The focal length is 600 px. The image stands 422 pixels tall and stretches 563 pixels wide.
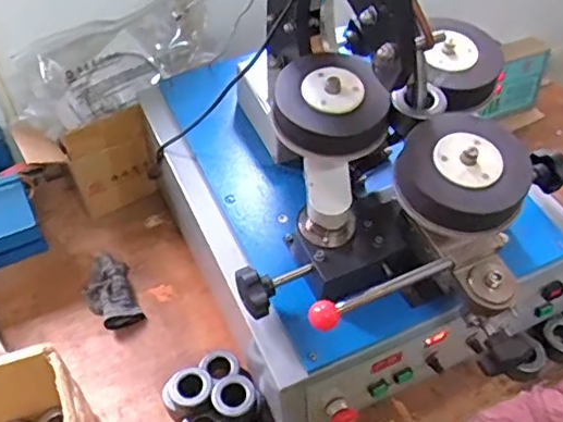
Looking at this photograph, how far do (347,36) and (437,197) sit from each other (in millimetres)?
401

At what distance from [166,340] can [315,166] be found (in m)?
0.423

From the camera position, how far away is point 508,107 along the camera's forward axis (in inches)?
50.78

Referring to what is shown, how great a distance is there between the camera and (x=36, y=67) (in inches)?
37.36

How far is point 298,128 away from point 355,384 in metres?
0.368

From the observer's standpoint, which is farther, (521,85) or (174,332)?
(521,85)

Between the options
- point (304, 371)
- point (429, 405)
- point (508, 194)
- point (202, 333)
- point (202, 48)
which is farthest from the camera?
point (202, 48)

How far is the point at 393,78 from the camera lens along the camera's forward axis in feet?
2.052

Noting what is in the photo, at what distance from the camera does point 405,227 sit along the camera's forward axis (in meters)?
0.762

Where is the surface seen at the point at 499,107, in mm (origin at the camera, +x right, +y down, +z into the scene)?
(461, -220, 1286)

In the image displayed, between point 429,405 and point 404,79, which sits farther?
point 429,405

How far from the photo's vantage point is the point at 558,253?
83.0cm

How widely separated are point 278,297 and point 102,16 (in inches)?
24.22

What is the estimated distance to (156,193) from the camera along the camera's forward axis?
115.0cm

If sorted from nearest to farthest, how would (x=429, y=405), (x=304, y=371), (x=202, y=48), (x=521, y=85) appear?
(x=304, y=371) < (x=429, y=405) < (x=202, y=48) < (x=521, y=85)

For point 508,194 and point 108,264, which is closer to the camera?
point 508,194

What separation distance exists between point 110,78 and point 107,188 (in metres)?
0.196

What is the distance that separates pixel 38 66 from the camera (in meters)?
0.950

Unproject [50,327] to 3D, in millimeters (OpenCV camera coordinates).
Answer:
(-387, 196, 1006)

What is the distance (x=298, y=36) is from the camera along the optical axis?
819 millimetres

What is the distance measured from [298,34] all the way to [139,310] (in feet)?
1.689

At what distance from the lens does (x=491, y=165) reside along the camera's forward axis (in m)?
0.621

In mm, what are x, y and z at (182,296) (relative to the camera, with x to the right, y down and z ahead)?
(-168, 145, 1022)
